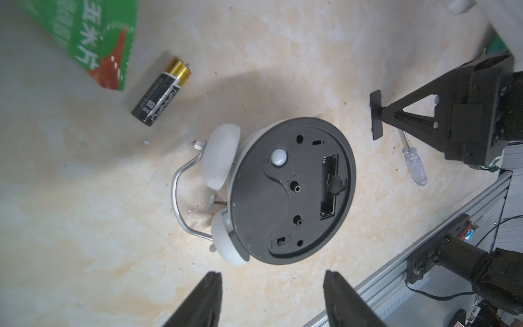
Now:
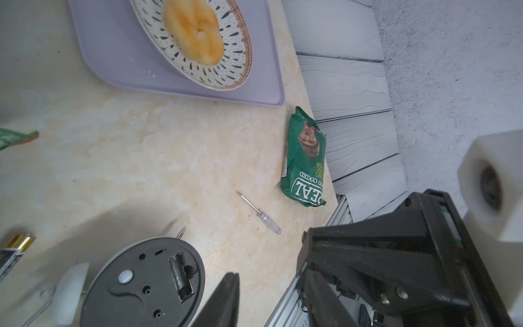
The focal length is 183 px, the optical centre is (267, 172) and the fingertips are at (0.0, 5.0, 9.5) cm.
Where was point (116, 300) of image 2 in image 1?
[267, 182]
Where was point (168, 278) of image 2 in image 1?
[316, 183]
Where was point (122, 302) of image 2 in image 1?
[272, 188]
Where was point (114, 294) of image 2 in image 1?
[265, 174]
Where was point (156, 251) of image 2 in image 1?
[314, 139]
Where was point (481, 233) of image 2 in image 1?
out of view
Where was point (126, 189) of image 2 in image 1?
[280, 47]
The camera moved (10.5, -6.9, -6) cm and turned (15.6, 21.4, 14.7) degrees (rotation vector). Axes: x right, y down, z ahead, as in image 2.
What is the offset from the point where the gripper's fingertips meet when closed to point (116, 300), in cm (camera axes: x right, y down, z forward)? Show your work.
Match in image 1: (267, 182)
Lens distortion: small
With the camera's turn undone = (267, 182) rotated by (-15.6, -21.4, -14.7) degrees = (204, 246)
Parallax in x = 204 - 116 = 88 px
Pixels from centre = 204 - 267 = -63 px
Depth = (focal length * move right - pixels from centre * move ahead) / parallax = (183 * 10.5 - (-63) * (-6)) / 88 = (1921.5 - 378) / 88 = 1543.5 / 88 = 17.5 cm
Right of the camera: about -14.5 cm
Down from the camera: about 11.4 cm
From the fingertips = (right, down, depth) - fingertips = (-14.5, 11.4, 17.5) - (0.0, 5.0, 9.5) = (-14.5, 6.4, 8.0) cm
If I closed now, would that point be between the fingertips? no
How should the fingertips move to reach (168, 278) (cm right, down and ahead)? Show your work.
Match in image 1: (316, 183)
Lens distortion: small
With the camera's turn undone = (316, 183) rotated by (-15.6, -21.4, -14.7) degrees = (255, 230)
Parallax in x = 255 - 168 = 87 px
Pixels from centre = 255 - 267 = -12 px
Depth = (focal length * move right - pixels from centre * move ahead) / parallax = (183 * 10.5 - (-12) * (-6)) / 87 = (1921.5 - 72) / 87 = 1849.5 / 87 = 21.3 cm
Right of the camera: about -11.5 cm
Down from the camera: about 11.6 cm
From the fingertips = (right, down, depth) - fingertips = (-11.5, 11.6, 21.3) - (0.0, 5.0, 9.5) = (-11.5, 6.6, 11.8) cm
If I closed now, would that point be between the fingertips? no
